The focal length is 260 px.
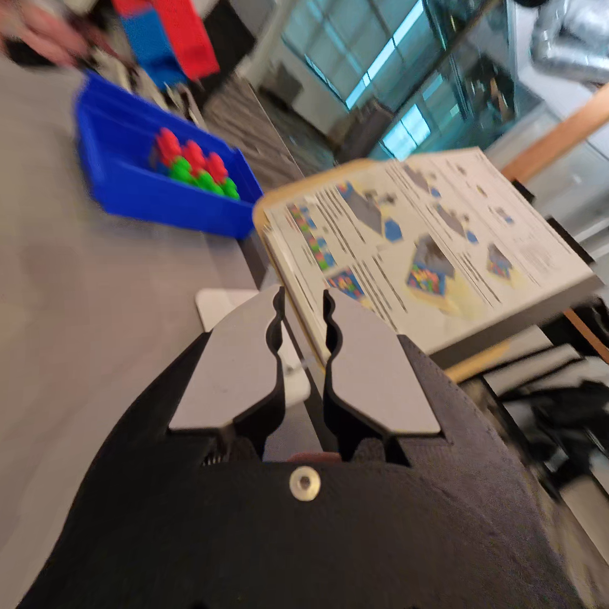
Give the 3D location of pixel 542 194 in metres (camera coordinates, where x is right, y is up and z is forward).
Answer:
(2.750, 1.271, 2.955)

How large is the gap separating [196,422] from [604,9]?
4003 millimetres

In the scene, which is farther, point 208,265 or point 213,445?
point 208,265

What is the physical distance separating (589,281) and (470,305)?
0.729ft

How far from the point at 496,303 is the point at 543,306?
0.066m

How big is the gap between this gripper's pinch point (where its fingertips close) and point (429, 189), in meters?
0.357

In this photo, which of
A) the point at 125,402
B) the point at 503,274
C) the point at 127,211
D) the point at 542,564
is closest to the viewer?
the point at 542,564

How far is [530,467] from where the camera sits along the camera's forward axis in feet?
10.403

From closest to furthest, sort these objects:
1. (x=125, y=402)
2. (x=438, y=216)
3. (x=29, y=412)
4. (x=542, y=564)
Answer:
(x=542, y=564)
(x=29, y=412)
(x=125, y=402)
(x=438, y=216)

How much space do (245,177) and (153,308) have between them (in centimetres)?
38.8

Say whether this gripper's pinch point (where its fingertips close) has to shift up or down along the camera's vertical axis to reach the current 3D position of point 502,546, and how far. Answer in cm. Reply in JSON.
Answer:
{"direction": "down", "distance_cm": 4.8}

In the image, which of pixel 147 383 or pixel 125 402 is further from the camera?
pixel 147 383

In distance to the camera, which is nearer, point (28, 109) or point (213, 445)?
point (213, 445)

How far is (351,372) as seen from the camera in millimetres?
79

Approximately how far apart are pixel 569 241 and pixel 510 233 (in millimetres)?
1428

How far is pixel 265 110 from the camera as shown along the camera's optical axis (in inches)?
164.28

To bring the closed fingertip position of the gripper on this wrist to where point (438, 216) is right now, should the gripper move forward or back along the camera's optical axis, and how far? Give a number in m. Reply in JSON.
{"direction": "forward", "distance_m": 0.227}

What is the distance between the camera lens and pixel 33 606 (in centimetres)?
3.9

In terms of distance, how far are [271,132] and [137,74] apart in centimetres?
360.6

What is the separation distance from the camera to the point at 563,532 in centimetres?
276.2

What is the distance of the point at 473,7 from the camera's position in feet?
11.733

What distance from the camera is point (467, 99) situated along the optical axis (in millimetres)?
4122

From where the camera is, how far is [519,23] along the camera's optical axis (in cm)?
244.9

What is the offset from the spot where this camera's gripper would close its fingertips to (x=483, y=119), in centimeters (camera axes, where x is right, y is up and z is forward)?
(284.5, 292.9, 391.5)

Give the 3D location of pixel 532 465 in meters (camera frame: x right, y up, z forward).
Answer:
(2.826, -1.992, 3.168)

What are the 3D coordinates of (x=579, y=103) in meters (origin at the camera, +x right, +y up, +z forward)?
(2.878, 2.098, 2.672)

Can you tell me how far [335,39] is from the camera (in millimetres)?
4713
